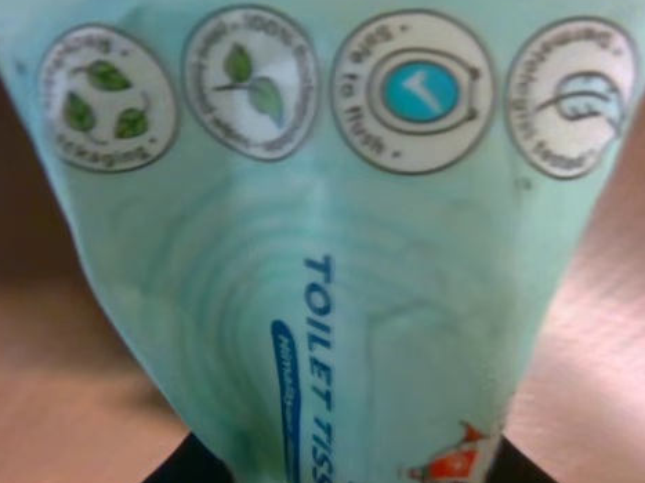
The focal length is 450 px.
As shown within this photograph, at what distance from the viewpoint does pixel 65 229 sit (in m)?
0.077

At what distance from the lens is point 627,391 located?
0.350ft

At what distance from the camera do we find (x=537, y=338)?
9.7 cm

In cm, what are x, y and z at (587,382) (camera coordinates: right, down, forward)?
(6.3, 3.4, 10.4)

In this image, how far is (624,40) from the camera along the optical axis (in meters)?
0.072

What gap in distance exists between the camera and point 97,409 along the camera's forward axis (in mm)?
93

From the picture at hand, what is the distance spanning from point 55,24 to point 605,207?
9.9 centimetres

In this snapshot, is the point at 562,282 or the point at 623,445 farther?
the point at 623,445

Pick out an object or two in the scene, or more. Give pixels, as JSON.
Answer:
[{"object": "pale green toilet tissue pack", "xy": [336, 243]}]

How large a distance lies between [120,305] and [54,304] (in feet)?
0.039

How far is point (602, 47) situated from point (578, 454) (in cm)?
10.0

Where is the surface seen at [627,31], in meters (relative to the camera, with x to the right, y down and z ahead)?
(0.050, -0.035, 0.072)

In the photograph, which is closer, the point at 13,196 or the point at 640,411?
the point at 13,196

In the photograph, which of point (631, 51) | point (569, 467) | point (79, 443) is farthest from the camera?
point (569, 467)

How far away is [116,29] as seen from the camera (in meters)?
0.066

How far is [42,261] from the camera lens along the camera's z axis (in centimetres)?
7.9

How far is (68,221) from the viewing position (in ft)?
0.250
